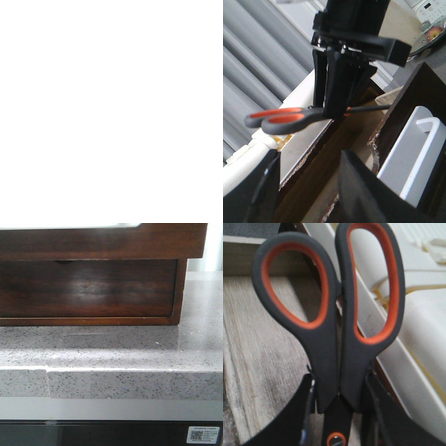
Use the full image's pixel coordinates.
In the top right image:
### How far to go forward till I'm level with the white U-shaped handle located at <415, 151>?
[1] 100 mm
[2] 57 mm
1

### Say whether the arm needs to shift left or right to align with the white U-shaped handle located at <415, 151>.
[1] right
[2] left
1

